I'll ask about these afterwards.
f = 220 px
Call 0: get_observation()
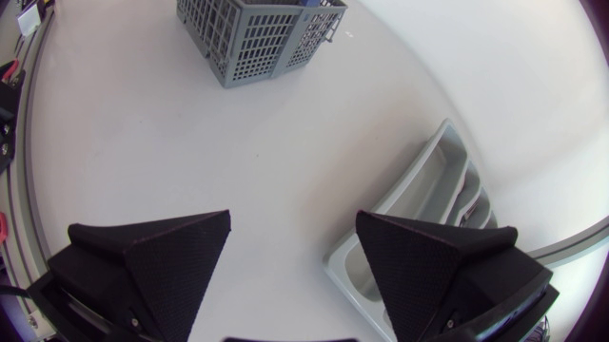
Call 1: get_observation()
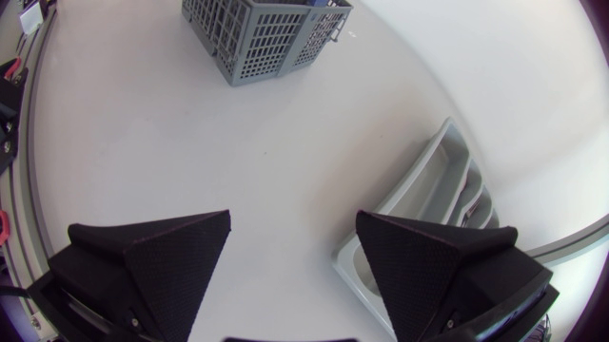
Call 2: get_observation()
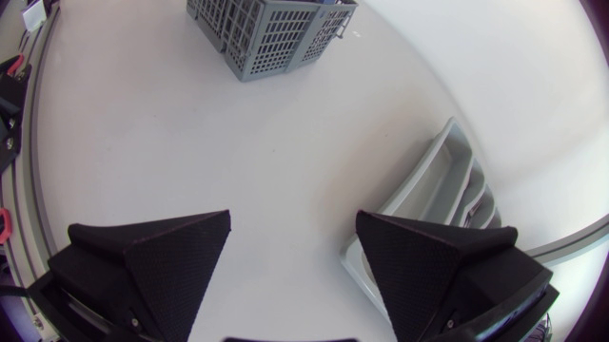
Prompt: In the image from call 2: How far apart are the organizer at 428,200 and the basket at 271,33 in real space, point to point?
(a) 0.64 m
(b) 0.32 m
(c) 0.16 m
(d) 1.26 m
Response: b

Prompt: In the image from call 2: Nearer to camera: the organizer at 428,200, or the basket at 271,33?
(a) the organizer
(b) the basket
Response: b

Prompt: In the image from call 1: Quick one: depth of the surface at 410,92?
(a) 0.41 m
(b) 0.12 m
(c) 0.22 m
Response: a

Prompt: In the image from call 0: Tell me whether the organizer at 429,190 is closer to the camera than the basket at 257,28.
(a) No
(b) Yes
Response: a

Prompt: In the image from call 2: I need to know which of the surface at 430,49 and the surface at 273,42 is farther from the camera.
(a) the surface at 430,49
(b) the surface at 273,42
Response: a

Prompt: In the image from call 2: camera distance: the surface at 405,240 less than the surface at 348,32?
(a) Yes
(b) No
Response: a

